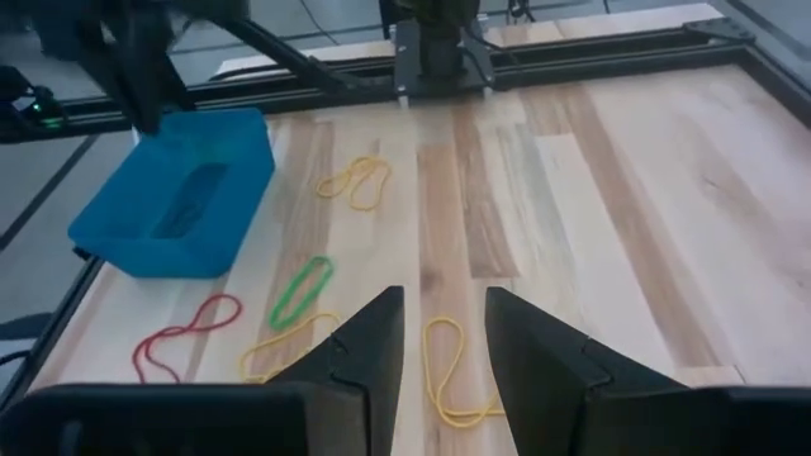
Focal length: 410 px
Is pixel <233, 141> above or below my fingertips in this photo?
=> above
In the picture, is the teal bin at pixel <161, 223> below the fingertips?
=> no
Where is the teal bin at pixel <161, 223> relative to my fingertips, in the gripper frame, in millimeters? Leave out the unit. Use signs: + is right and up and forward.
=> -274, -89, 313
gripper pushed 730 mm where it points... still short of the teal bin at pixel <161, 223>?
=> no
